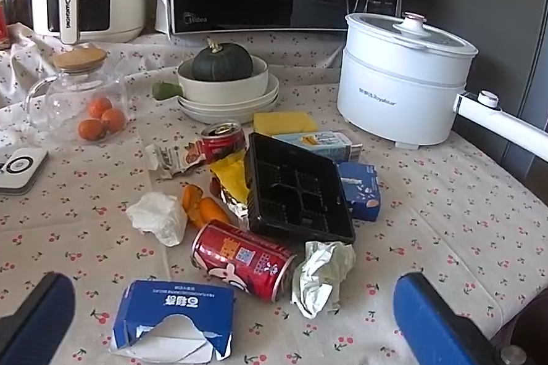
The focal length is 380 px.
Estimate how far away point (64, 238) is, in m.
0.39
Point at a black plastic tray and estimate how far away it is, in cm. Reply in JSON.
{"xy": [295, 187], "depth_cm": 38.6}
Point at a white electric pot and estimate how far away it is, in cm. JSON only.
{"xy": [405, 70], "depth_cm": 50.1}
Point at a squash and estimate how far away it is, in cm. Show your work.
Position in the image: (223, 61)
Edges: (193, 60), (252, 60)
Apparent size = 252 - 193 = 59 px
True size ~ 9.5 cm
Depth = focal length * true size / apparent size = 380 * 9.5 / 59 = 61.2 cm
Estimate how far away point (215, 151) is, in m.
0.42
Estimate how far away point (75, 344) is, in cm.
28.1
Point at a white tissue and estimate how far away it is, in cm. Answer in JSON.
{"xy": [158, 214], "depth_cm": 37.7}
